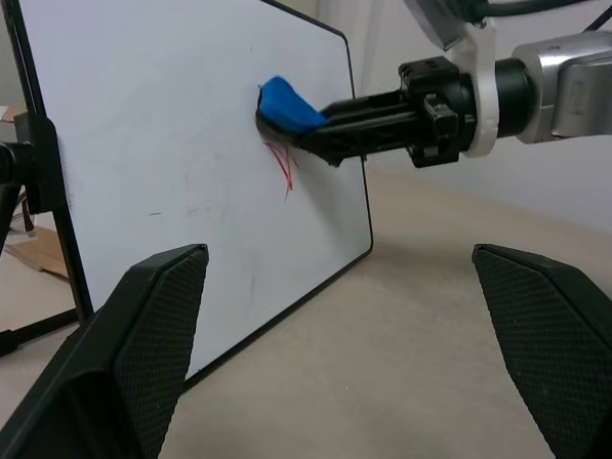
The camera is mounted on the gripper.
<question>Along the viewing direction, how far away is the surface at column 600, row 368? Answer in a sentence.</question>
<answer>The surface at column 600, row 368 is at a depth of 2.5 in.</answer>
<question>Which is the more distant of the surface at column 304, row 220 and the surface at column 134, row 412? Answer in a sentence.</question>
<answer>Depth comparison of the surface at column 304, row 220 and the surface at column 134, row 412: the farther is the surface at column 304, row 220.</answer>
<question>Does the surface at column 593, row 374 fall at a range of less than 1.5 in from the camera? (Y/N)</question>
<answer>N</answer>
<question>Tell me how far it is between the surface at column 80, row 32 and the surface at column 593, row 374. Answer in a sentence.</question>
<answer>The distance of the surface at column 80, row 32 from the surface at column 593, row 374 is about 7.0 in.</answer>
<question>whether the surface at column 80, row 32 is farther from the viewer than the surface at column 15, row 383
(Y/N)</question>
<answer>N</answer>
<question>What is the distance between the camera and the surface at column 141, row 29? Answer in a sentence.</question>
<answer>Measured from the camera, the surface at column 141, row 29 is 6.5 in away.</answer>
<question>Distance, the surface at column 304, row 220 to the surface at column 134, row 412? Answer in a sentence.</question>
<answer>The direct distance between the surface at column 304, row 220 and the surface at column 134, row 412 works out to 8.8 in.</answer>
